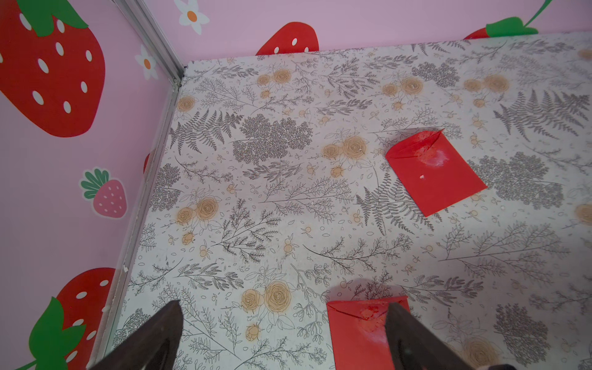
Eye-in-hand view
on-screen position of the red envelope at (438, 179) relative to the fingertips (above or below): above
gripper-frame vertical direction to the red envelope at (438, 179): down
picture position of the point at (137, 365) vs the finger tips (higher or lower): lower
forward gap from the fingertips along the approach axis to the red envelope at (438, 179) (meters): 0.228
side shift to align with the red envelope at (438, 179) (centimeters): right by 23.0
